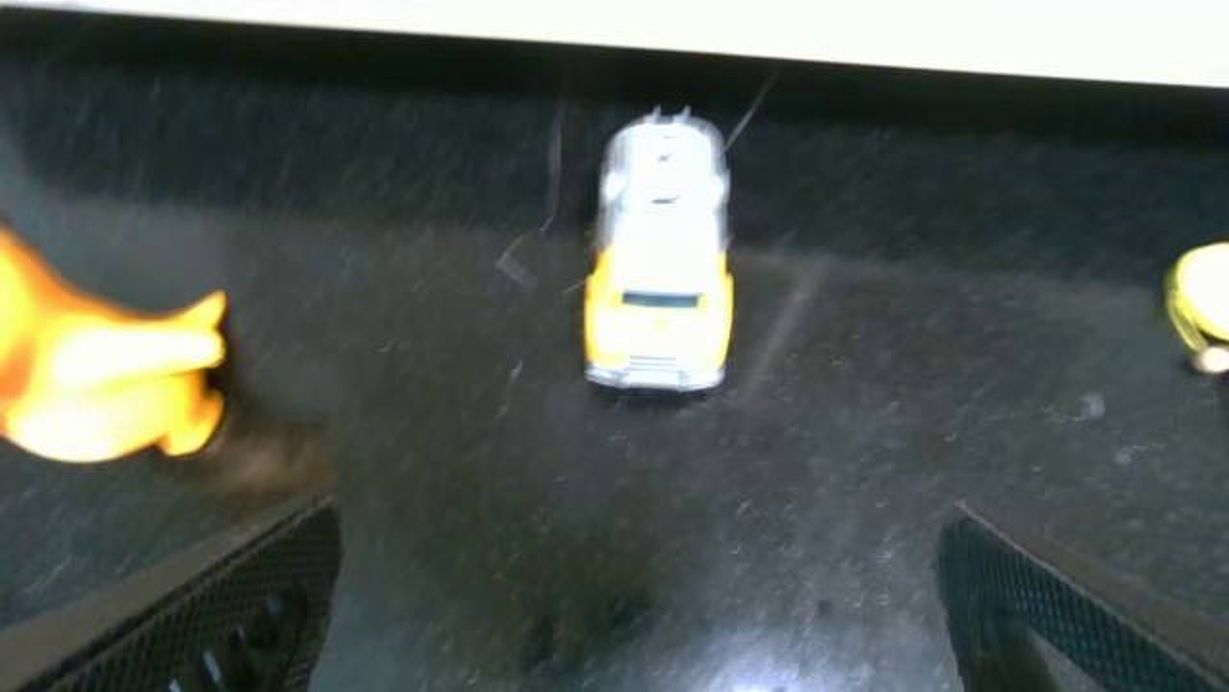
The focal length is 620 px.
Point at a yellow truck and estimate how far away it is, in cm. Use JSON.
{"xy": [659, 260], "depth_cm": 23.6}
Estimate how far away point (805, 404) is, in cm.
28.7
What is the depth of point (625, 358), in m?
0.255
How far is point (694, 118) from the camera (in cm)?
36.3
